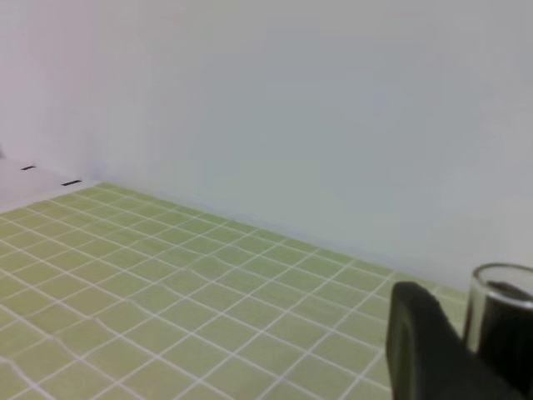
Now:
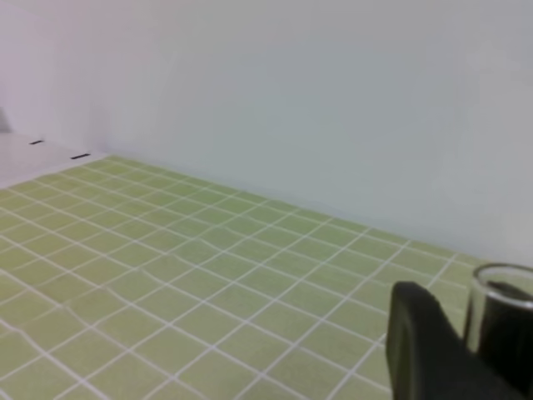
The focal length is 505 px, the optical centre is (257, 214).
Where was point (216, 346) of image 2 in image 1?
[203, 379]
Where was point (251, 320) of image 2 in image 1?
[238, 352]
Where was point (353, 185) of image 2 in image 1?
[339, 217]
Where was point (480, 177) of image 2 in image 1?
[460, 212]
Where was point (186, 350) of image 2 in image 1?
[173, 383]
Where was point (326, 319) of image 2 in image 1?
[312, 352]
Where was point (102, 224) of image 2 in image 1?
[93, 253]
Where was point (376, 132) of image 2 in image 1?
[361, 167]
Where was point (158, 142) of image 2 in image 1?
[149, 171]
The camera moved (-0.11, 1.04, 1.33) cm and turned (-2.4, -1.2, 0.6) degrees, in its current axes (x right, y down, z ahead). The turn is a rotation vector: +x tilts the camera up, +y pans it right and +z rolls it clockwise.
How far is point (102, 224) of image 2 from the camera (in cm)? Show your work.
Same point in image 1: (93, 253)
Lens distortion: small
Corrected for the turn = (93, 253) rotated by (2.4, 1.2, -0.6) degrees = (105, 233)
Disparity in y = 233 − 224 = 9 px, too small to triangulate
Depth by eye ≈ 58.1 cm
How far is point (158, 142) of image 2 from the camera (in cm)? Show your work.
Same point in image 1: (149, 171)
Lens distortion: small
Corrected for the turn = (149, 171) rotated by (2.4, 1.2, -0.6) degrees = (159, 151)
Disparity in y = 151 − 142 = 9 px, too small to triangulate
Depth by eye ≈ 76.5 cm
